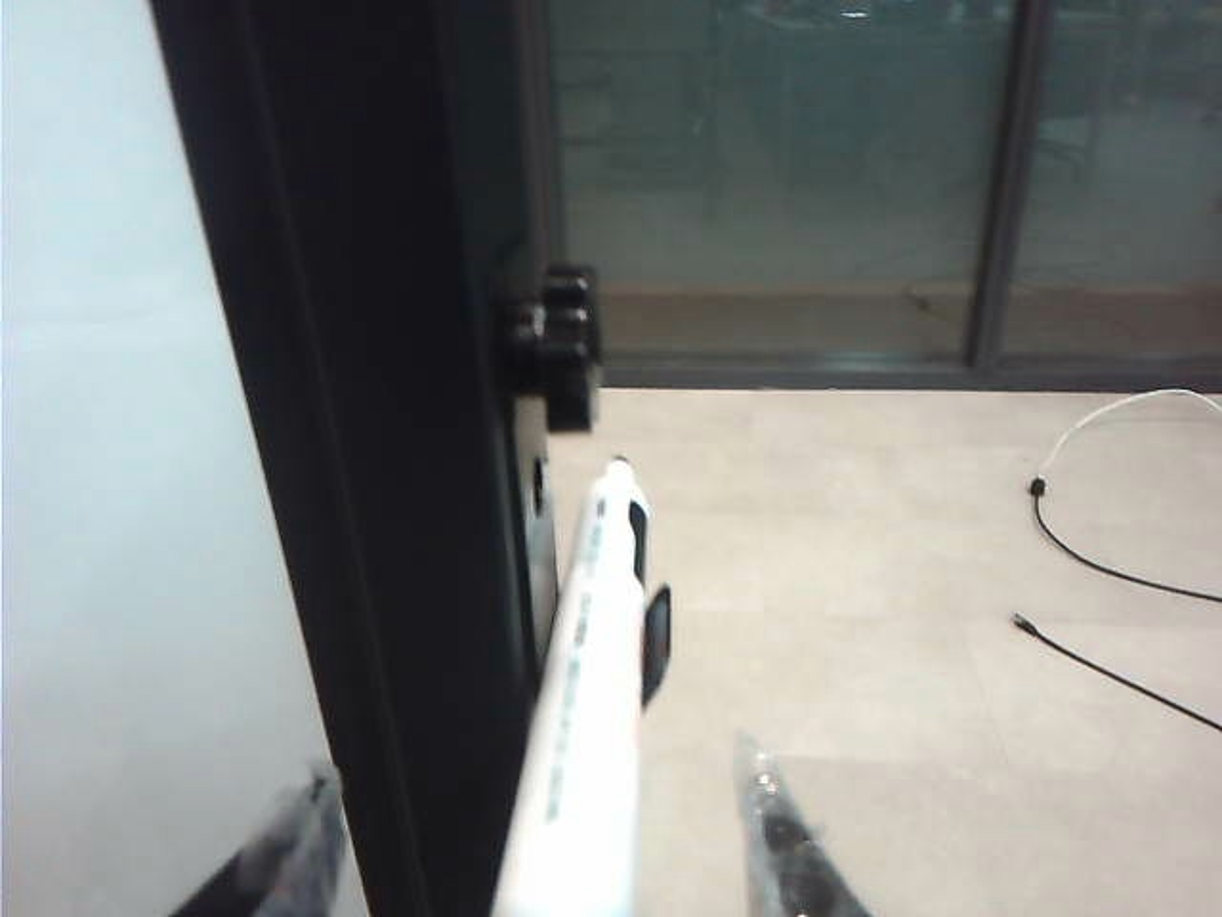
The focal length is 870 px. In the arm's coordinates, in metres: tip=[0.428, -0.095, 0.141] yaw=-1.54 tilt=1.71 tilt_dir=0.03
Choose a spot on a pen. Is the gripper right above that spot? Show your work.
Pen: at (585, 705)
Spot straight below the gripper: (543, 822)
Gap right in the picture ≈ 0.003 m
Gap up in the picture ≈ 0.019 m
Picture right, in the arm's axes = (cos(yaw), sin(yaw)) = (cos(-1.54), sin(-1.54)) = (0.031, -1.000)
Picture up, in the arm's axes = (-sin(yaw), cos(yaw)) = (1.000, 0.031)
Move = gap right × picture right + gap up × picture up = 0.003 × (0.031, -1.000) + 0.019 × (1.000, 0.031) = (0.019, -0.002) m
Goal = tip + move = (0.428, -0.095) + (0.019, -0.002) = (0.447, -0.097) m
Distance to move = √(0.019² + (-0.002)²) = 0.019 m
Lined up (within 0.02 m)? 0.019 < 0.02, so yes
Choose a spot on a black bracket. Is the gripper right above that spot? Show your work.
Black bracket: at (556, 344)
Spot straight below the gripper: (543, 822)
Gap right in the picture ≈ 0.001 m
Gap up in the picture ≈ 0.028 m
Picture right, in the arm's axes = (cos(yaw), sin(yaw)) = (cos(-1.54), sin(-1.54)) = (0.031, -1.000)
Picture up, in the arm's axes = (-sin(yaw), cos(yaw)) = (1.000, 0.031)
Move = gap right × picture right + gap up × picture up = 0.001 × (0.031, -1.000) + 0.028 × (1.000, 0.031) = (0.028, 0.000) m
Goal = tip + move = (0.428, -0.095) + (0.028, 0.000) = (0.456, -0.095) m
Distance to move = √(0.028² + 0.000²) = 0.028 m
Lined up (within 0.02 m)? 0.028 ≥ 0.02, so no
